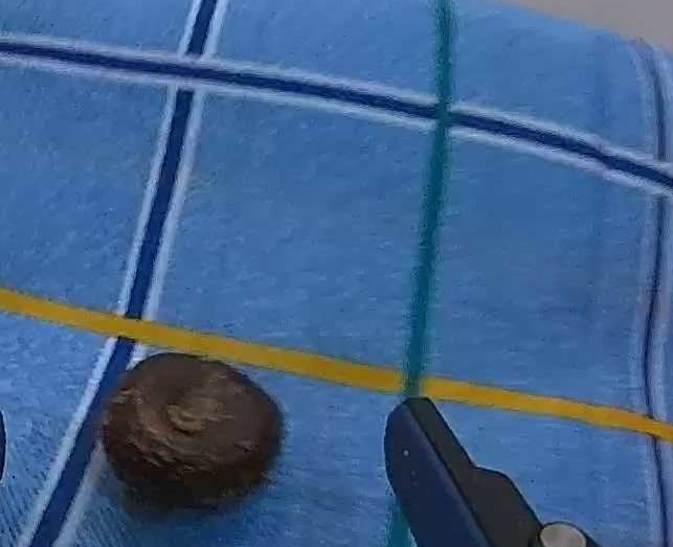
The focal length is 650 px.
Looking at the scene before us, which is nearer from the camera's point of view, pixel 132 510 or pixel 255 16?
pixel 132 510

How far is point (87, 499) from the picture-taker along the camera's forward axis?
135 millimetres

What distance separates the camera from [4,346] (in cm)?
15.7

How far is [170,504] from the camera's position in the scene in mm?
133

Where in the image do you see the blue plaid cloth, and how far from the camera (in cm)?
(290,166), 18.6 cm

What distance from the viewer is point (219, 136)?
0.186m

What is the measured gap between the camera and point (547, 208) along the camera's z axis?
191mm

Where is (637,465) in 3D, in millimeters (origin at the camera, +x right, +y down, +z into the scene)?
(89, 55, 166)

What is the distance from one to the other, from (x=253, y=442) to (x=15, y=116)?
0.128 metres

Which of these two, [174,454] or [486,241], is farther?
[486,241]

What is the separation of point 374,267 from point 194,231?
5.2 cm

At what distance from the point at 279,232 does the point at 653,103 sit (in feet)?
0.450

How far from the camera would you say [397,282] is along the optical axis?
0.183 meters

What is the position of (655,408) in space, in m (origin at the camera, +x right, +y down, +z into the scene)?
(0.102, 0.042, 0.181)

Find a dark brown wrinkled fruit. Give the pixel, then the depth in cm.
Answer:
[191,443], 12.7 cm

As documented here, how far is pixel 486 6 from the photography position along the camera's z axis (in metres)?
0.207

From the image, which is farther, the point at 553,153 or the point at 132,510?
the point at 553,153

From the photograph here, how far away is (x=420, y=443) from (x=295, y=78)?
0.125 meters

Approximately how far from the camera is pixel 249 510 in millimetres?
142
